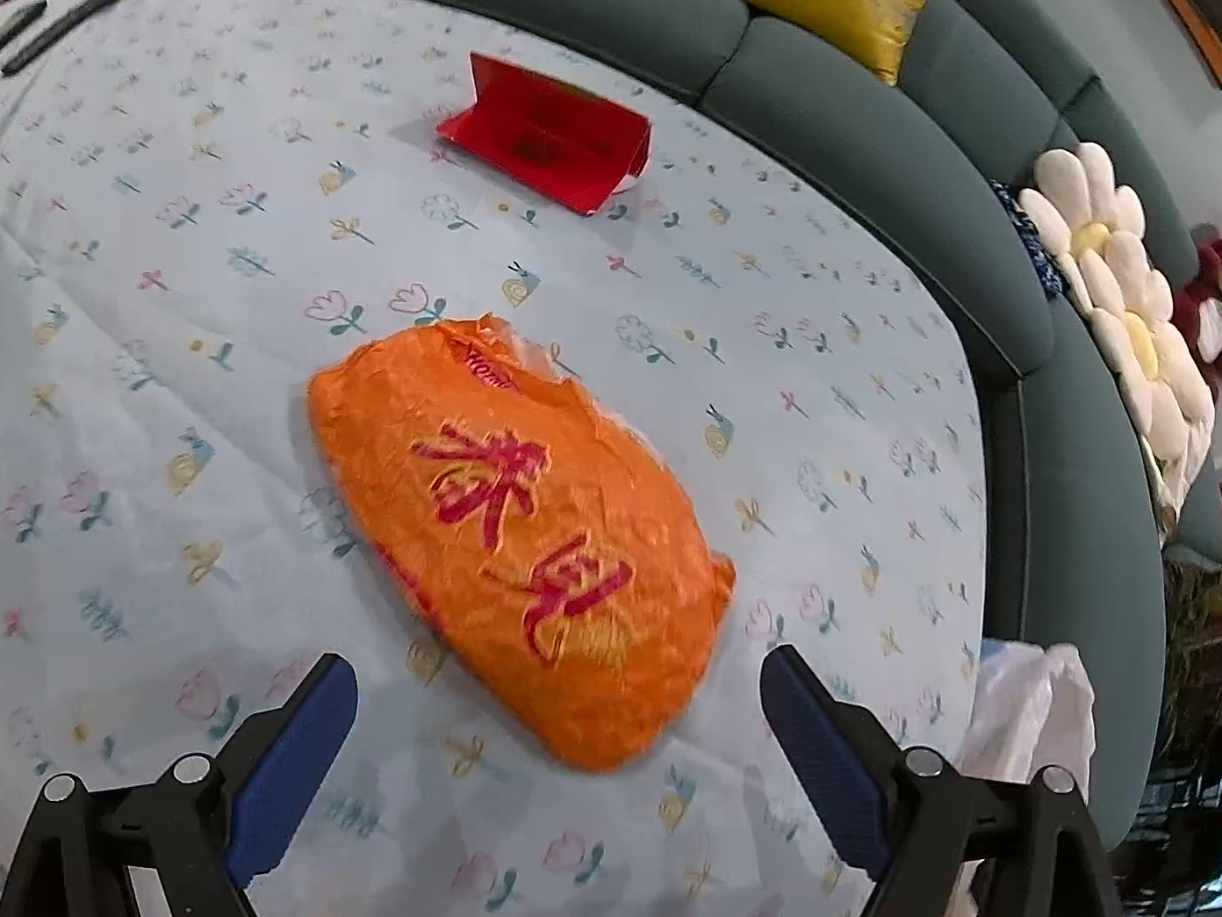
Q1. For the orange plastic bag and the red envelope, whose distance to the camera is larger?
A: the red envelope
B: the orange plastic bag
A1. A: the red envelope

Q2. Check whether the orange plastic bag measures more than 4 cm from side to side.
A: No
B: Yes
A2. B: Yes

